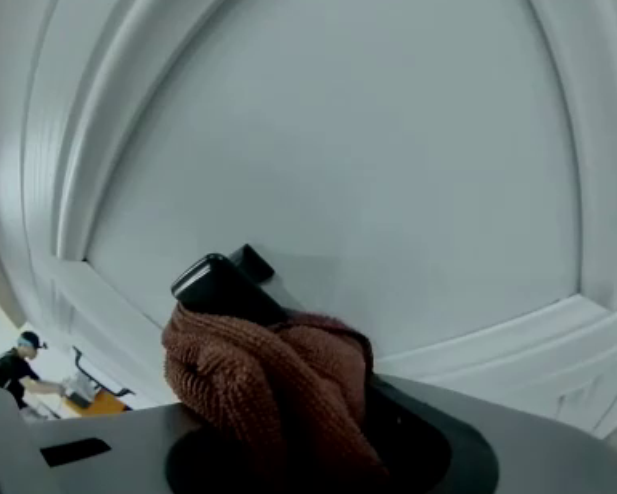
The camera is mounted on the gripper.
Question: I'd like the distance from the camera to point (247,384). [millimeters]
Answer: About 63 millimeters from the camera.

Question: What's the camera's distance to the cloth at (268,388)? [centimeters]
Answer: Looks like 6.7 centimeters.

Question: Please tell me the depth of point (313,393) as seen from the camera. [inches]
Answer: The camera is 2.6 inches from point (313,393).

